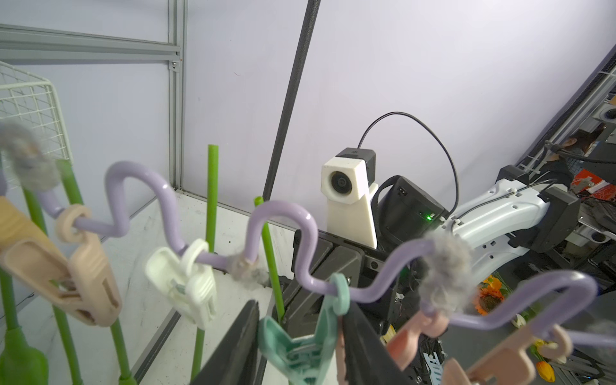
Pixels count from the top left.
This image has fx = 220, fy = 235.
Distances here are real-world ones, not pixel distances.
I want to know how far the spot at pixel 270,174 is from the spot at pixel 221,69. 377 millimetres
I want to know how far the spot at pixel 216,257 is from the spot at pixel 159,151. 700 millimetres
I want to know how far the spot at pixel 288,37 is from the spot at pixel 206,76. 251 millimetres
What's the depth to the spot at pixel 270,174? 407 millimetres
